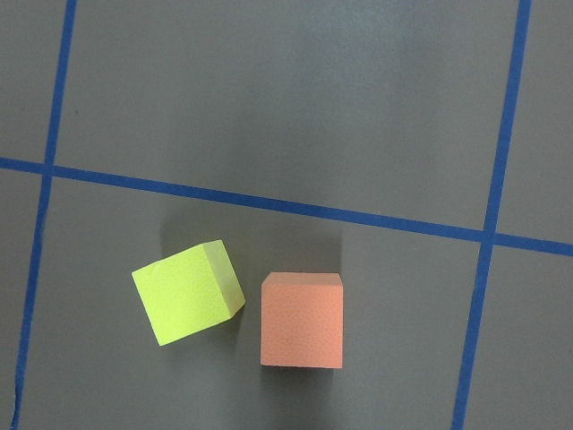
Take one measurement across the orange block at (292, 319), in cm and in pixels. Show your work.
Real span ~ 5.9 cm
Edges: (262, 319), (342, 320)
Apparent span = sqrt((342 - 262)**2 + (320 - 319)**2) = 80 px
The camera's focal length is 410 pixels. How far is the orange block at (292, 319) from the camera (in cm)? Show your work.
Distance from the camera = focal length * real span / apparent span = 410 * 5.9 / 80 = 30.2 cm
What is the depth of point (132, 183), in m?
0.379
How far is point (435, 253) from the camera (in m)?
0.356
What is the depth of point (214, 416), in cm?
37.4
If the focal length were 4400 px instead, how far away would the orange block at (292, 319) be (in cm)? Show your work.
Distance from the camera = focal length * real span / apparent span = 4400 * 5.9 / 80 = 324.5 cm
